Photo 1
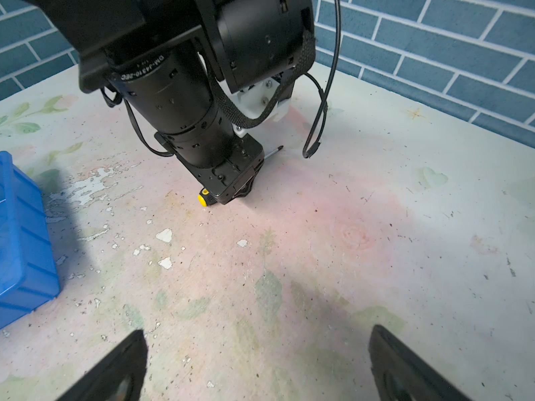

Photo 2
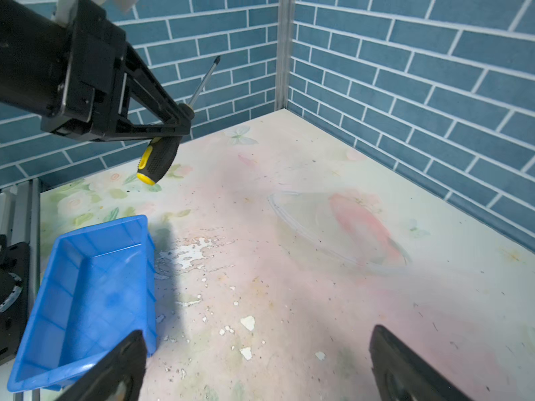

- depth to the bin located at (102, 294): 0.325 meters
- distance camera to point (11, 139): 0.441 meters
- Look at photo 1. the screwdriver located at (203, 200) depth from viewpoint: 0.293 meters
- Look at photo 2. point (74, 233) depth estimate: 0.334 meters
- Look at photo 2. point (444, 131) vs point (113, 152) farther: point (113, 152)
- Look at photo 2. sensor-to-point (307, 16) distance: 0.622 meters
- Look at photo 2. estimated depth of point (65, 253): 0.325 meters
